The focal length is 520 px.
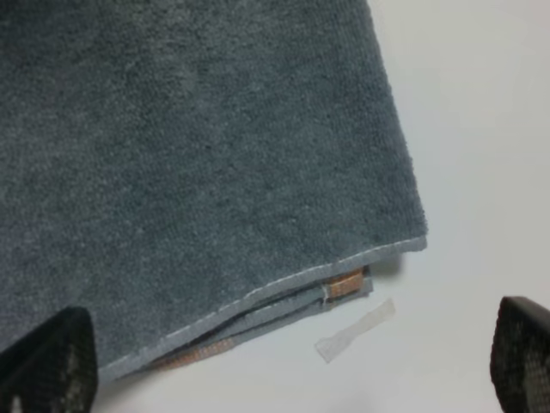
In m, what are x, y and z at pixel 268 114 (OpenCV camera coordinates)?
(-0.003, -0.036, 0.203)

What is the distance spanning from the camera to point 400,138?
218 millimetres

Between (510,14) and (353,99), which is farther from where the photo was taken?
(510,14)

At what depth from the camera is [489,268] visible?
25.8 cm

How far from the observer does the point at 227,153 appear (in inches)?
7.81

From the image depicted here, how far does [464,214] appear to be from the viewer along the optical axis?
252 mm

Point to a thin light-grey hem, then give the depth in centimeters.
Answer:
(259, 298), 20.3 centimeters

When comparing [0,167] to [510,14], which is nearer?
[0,167]

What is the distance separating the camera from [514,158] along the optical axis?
0.262 meters

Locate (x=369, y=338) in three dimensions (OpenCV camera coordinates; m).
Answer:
(0.041, 0.059, 0.236)

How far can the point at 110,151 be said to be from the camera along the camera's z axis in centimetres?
18.7

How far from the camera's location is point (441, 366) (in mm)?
249

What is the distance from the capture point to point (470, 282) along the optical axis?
0.254 m

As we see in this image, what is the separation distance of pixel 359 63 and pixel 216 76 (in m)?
0.060

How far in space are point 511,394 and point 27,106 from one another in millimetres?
166

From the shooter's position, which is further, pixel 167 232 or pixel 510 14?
pixel 510 14
